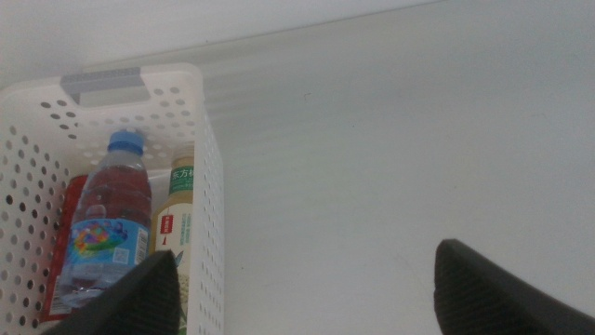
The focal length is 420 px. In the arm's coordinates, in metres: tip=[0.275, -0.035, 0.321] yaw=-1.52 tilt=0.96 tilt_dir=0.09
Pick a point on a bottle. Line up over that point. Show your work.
Bottle: at (108, 241)
Spot straight below the gripper: below the picture
Gap right in the picture ≈ -0.179 m
Gap up in the picture ≈ 0.105 m
Picture right, in the arm's axes = (cos(yaw), sin(yaw)) = (cos(-1.52), sin(-1.52)) = (0.051, -0.999)
Picture up, in the arm's axes = (-sin(yaw), cos(yaw)) = (0.999, 0.051)
Move = gap right × picture right + gap up × picture up = -0.179 × (0.051, -0.999) + 0.105 × (0.999, 0.051) = (0.096, 0.184) m
New position = tip + move = (0.275, -0.035) + (0.096, 0.184) = (0.371, 0.149) m
Length of the move = √(0.096² + 0.184²) = 0.208 m
Lined up already (within 0.02 m)? 0.208 ≥ 0.02, so no
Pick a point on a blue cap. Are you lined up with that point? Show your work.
Blue cap: at (126, 140)
Spot straight below the gripper: below the picture
Gap right in the picture ≈ -0.190 m
Gap up in the picture ≈ 0.218 m
Picture right, in the arm's axes = (cos(yaw), sin(yaw)) = (cos(-1.52), sin(-1.52)) = (0.051, -0.999)
Picture up, in the arm's axes = (-sin(yaw), cos(yaw)) = (0.999, 0.051)
Move = gap right × picture right + gap up × picture up = -0.190 × (0.051, -0.999) + 0.218 × (0.999, 0.051) = (0.208, 0.201) m
New position = tip + move = (0.275, -0.035) + (0.208, 0.201) = (0.483, 0.166) m
Length of the move = √(0.208² + 0.201²) = 0.289 m
Lined up (within 0.02 m)? 0.289 ≥ 0.02, so no
